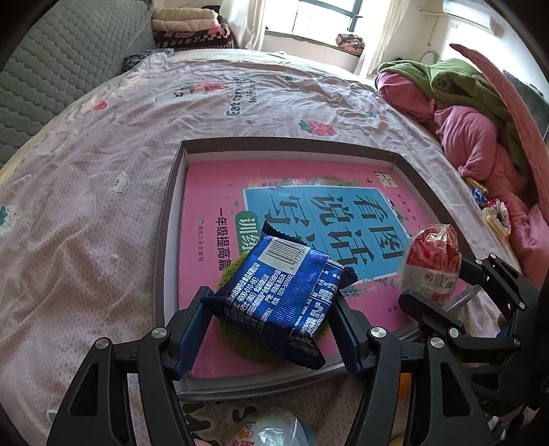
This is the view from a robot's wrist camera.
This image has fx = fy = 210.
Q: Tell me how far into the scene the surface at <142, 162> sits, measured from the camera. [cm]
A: About 19.8cm from the camera.
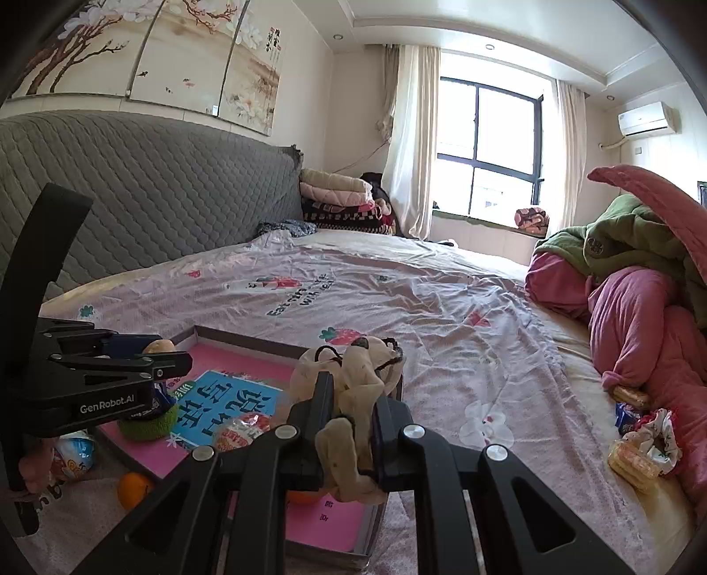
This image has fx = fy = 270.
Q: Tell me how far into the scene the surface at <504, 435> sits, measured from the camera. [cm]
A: About 23.9cm from the camera.
